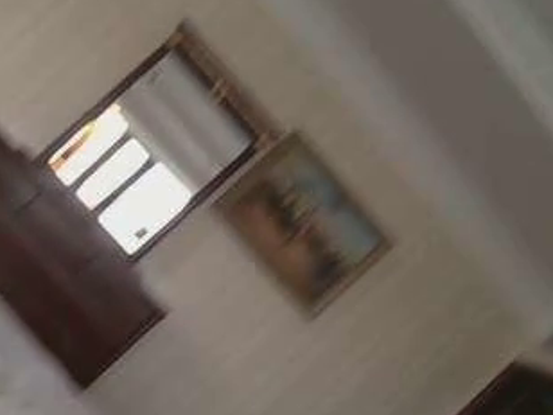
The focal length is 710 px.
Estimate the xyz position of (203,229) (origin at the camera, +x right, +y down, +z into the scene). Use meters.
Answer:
(-0.371, 0.113, 3.583)

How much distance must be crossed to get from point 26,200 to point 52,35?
92.9 centimetres

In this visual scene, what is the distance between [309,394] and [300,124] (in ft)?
4.601

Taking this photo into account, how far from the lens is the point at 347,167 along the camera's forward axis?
12.391ft

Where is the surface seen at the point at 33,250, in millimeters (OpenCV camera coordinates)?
(-1033, 181, 2925)

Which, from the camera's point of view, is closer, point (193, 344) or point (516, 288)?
point (193, 344)

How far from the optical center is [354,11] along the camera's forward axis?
3500 millimetres

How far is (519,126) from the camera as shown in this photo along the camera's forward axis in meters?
3.142

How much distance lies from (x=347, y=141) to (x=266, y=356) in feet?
3.906

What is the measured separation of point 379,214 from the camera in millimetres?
3820

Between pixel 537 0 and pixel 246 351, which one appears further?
pixel 246 351

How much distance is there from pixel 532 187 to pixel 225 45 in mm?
1608

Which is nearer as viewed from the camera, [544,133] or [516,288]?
[544,133]

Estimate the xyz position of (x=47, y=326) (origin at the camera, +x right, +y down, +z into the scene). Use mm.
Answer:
(-981, 506, 2929)

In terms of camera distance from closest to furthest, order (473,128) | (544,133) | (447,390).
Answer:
(544,133), (473,128), (447,390)

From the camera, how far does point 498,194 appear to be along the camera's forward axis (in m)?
3.701

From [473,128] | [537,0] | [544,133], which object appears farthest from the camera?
[473,128]

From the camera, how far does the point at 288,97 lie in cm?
370.2

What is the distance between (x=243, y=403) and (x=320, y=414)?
42.5cm

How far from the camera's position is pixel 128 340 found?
9.904 ft

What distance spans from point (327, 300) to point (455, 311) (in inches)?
28.62

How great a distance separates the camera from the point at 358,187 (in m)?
3.790

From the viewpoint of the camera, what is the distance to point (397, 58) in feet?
11.558
